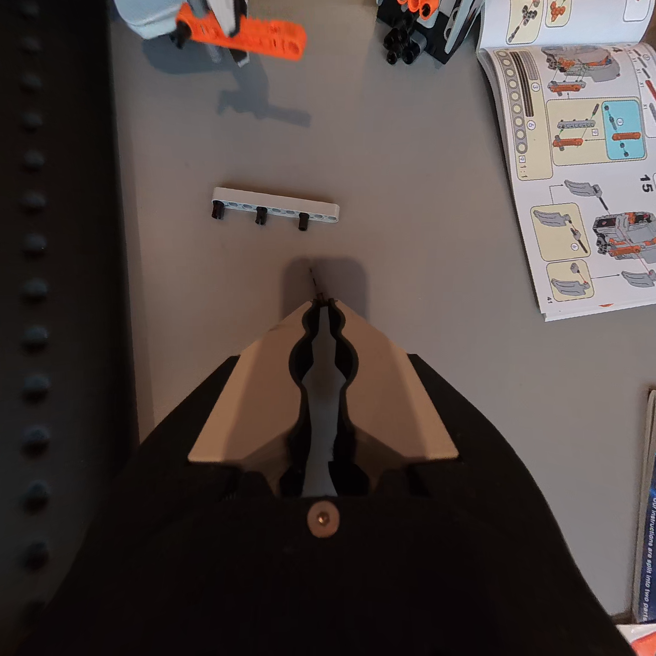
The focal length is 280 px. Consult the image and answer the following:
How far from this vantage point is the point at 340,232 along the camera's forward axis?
0.533ft

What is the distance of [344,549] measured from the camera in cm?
4.6

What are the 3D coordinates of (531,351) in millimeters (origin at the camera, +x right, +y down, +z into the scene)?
(120, 14, 162)

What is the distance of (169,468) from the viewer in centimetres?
6.2

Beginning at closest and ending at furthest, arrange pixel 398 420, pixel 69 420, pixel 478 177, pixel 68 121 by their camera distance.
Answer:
pixel 398 420 < pixel 69 420 < pixel 68 121 < pixel 478 177

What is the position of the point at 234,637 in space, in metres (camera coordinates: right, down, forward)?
(-0.013, 0.043, 0.038)

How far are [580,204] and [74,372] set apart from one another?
0.967 feet

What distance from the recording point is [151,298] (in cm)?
14.8

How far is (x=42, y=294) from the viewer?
0.123 m

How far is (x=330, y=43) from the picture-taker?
0.587 ft

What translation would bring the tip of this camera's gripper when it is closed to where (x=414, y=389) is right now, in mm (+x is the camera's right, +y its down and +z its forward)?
(28, 32, -70)

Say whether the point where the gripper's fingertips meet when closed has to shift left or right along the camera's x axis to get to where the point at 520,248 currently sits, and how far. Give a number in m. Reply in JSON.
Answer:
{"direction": "right", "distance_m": 0.121}

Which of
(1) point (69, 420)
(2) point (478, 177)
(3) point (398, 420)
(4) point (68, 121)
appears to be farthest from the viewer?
(2) point (478, 177)

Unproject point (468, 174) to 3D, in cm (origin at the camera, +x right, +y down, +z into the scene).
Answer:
(8.9, -9.8, 17.5)

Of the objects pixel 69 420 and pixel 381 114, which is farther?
pixel 381 114

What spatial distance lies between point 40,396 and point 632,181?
0.352 metres

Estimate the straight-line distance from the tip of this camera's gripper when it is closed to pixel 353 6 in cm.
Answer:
20.5

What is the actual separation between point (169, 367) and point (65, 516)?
6.9 centimetres

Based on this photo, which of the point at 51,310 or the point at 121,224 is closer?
the point at 51,310

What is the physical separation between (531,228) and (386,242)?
0.302 feet

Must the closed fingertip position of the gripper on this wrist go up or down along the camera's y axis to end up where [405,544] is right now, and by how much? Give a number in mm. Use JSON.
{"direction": "down", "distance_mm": 50}

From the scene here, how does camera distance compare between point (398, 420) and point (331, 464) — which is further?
point (331, 464)

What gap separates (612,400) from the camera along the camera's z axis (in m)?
0.162

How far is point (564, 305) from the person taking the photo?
0.166 m

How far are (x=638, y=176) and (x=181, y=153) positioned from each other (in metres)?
0.291

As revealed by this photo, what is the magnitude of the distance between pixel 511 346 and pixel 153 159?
0.769ft

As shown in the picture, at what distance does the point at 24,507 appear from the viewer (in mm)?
111
